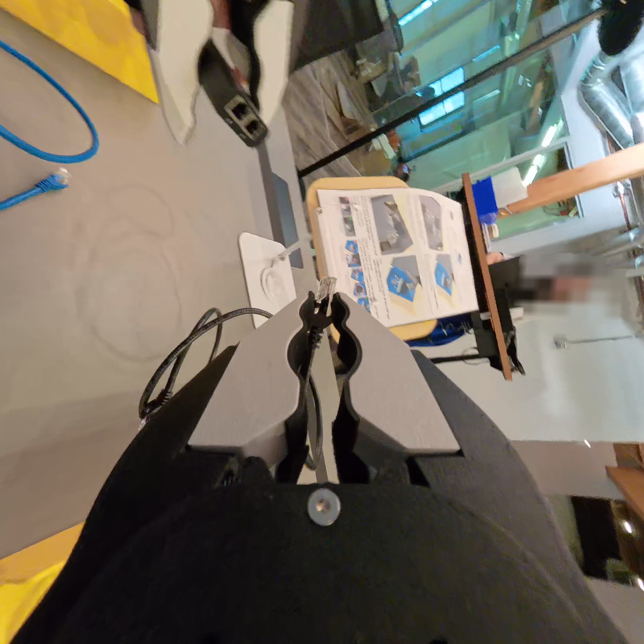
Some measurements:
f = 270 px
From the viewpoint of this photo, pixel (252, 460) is 60 mm away.
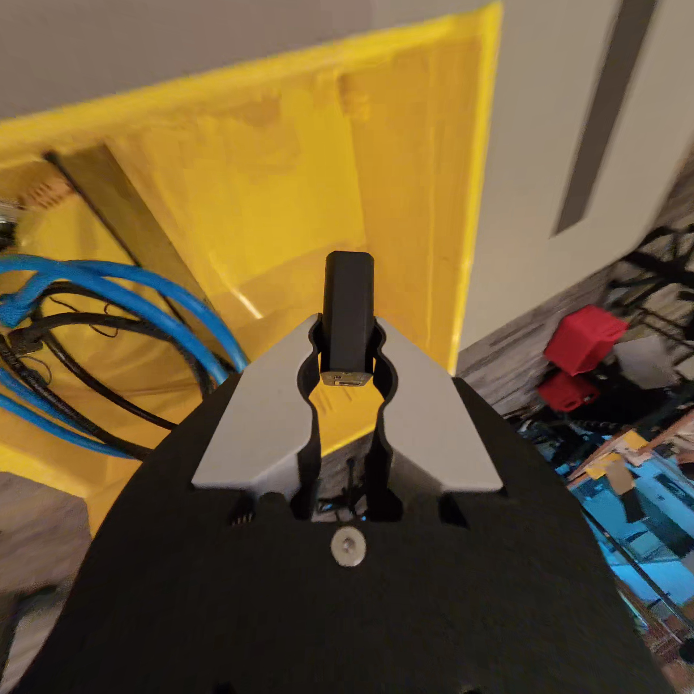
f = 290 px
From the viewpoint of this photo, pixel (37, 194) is 138 mm away.
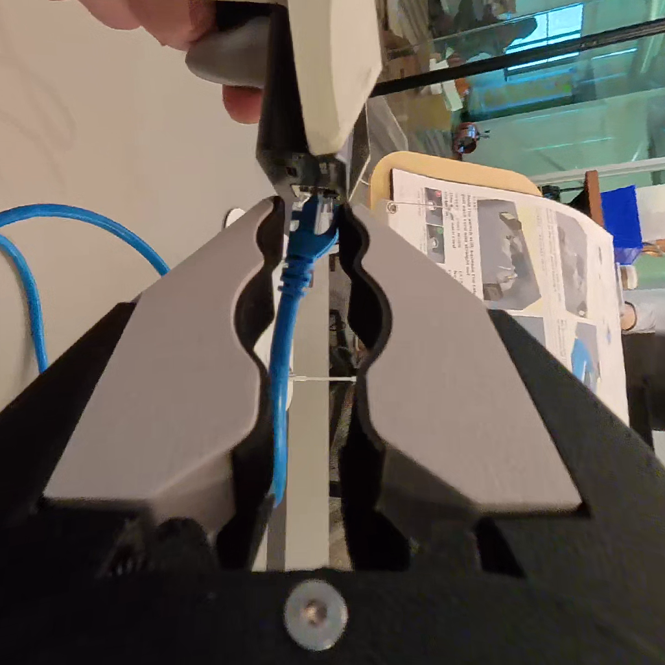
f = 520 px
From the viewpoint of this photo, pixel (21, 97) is 319 mm away.
